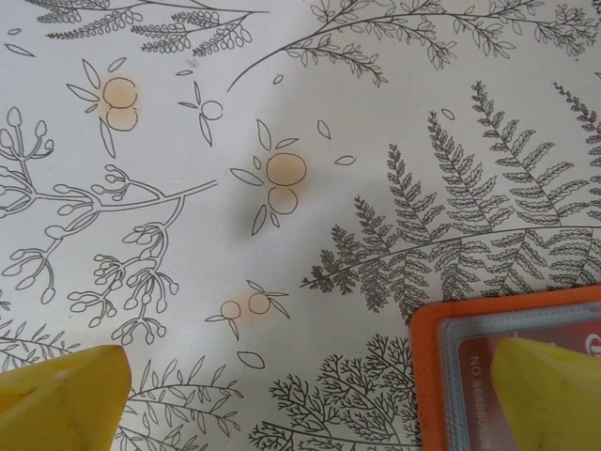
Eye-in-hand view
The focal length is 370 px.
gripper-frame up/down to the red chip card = 1.5in down
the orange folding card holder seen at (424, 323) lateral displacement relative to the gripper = 1.5in to the right
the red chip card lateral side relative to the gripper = right
